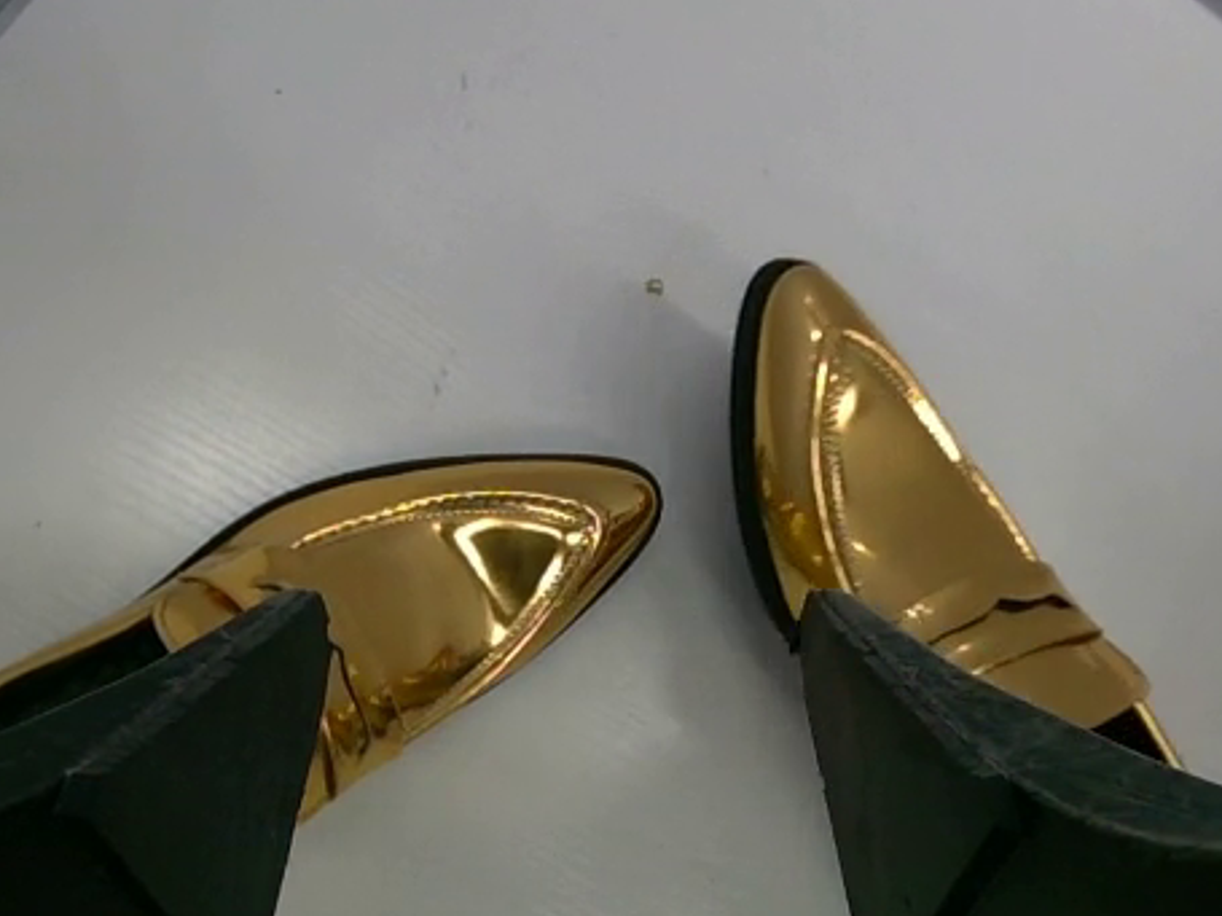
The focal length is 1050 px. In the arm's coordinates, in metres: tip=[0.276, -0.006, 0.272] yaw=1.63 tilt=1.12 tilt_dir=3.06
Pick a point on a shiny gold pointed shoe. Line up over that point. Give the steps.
Shiny gold pointed shoe: at (449, 568)
Where the gripper would land: (413, 673)
Gap right in the picture ≈ 0.011 m
Gap up in the picture ≈ 0.036 m
Picture right, in the arm's axes = (cos(yaw), sin(yaw)) = (cos(1.63), sin(1.63)) = (-0.059, 0.998)
Picture up, in the arm's axes = (-sin(yaw), cos(yaw)) = (-0.998, -0.059)
Move = gap right × picture right + gap up × picture up = 0.011 × (-0.059, 0.998) + 0.036 × (-0.998, -0.059) = (-0.037, 0.009) m
Target = tip + move = (0.276, -0.006) + (-0.037, 0.009) = (0.239, 0.003) m
Distance to move = √((-0.037)² + 0.009²) = 0.038 m
Lined up before the move (within 0.02 m)? 0.038 ≥ 0.02, so no
